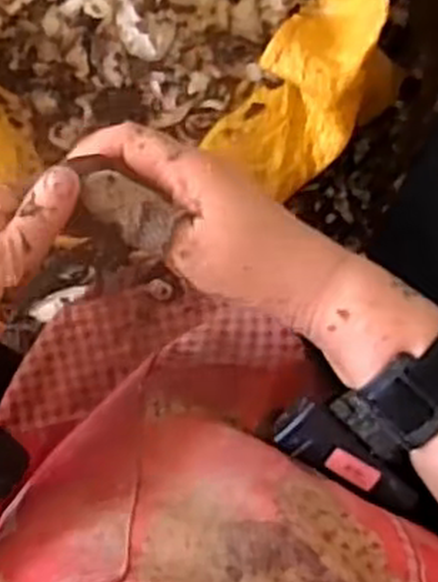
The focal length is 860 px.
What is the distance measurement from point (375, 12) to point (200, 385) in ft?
0.774

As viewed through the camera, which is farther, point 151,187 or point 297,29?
point 297,29

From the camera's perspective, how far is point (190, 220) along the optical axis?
0.400 m

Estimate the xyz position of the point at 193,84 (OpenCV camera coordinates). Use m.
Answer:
(-0.016, -0.128, 0.530)

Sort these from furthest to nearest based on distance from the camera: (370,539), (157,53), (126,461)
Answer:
(157,53) > (126,461) > (370,539)

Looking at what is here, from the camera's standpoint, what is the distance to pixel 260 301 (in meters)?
0.402

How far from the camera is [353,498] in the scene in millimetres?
407

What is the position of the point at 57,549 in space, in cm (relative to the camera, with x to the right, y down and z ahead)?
(-7.4, 11.7, 39.6)

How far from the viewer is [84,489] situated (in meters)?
0.430

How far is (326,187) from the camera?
33.67 inches

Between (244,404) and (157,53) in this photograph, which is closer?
(244,404)

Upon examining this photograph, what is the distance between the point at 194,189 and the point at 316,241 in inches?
2.40

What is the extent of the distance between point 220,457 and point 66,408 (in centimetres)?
14.5

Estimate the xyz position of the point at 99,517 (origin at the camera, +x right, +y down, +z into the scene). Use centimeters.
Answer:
(-5.6, 10.5, 40.7)

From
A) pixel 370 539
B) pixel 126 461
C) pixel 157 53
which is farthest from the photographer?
pixel 157 53

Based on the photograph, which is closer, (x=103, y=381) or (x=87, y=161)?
(x=87, y=161)

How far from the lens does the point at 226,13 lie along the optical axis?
52.7cm

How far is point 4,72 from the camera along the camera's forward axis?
54.1cm

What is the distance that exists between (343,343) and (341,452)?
0.059 metres

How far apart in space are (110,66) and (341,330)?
0.229 metres

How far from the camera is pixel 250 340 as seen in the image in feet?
1.691

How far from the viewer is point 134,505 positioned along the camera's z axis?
1.336ft

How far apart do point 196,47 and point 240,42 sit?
0.029 metres
